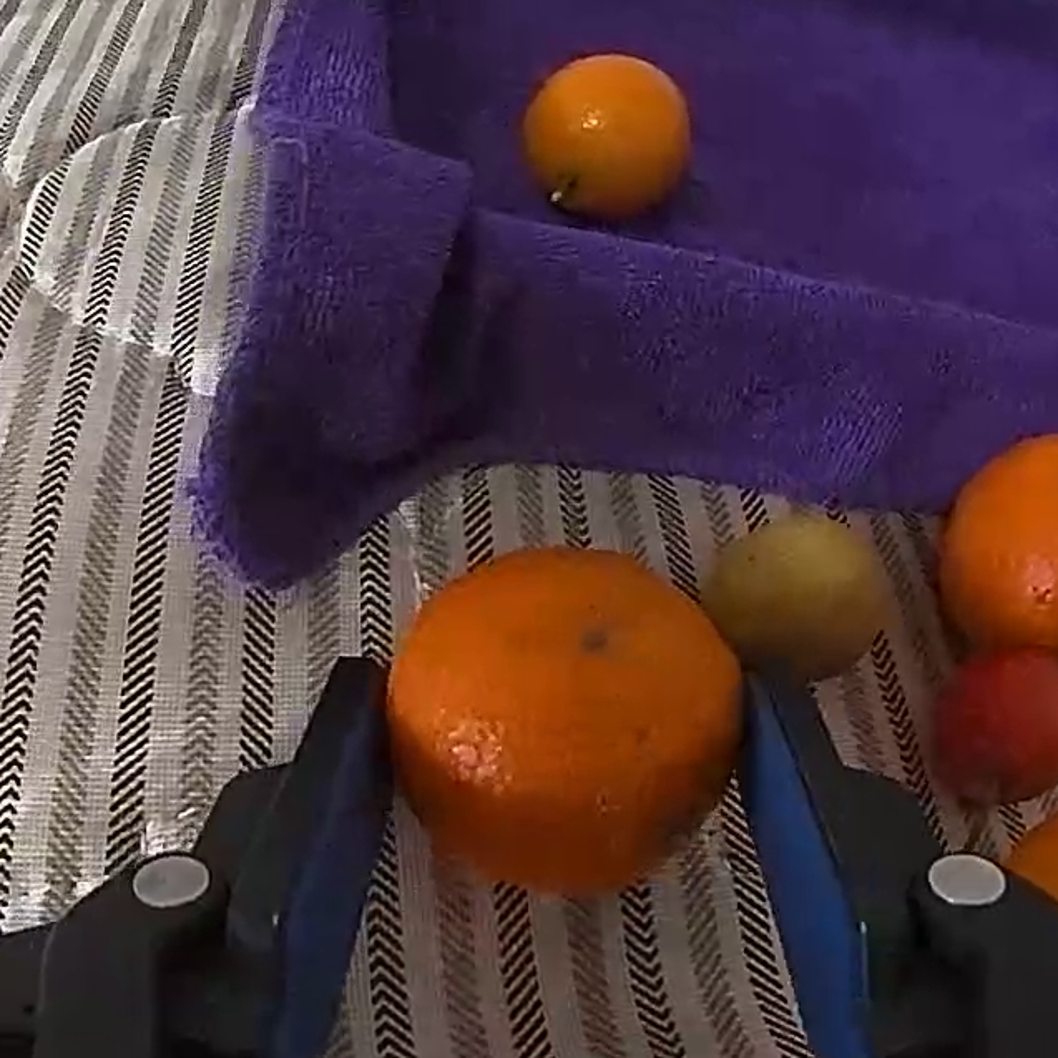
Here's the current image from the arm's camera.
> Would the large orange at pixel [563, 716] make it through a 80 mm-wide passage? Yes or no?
Yes.
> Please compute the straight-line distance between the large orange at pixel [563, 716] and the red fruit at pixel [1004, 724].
69 mm.
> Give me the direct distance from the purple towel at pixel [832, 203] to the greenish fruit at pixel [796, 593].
121 mm.
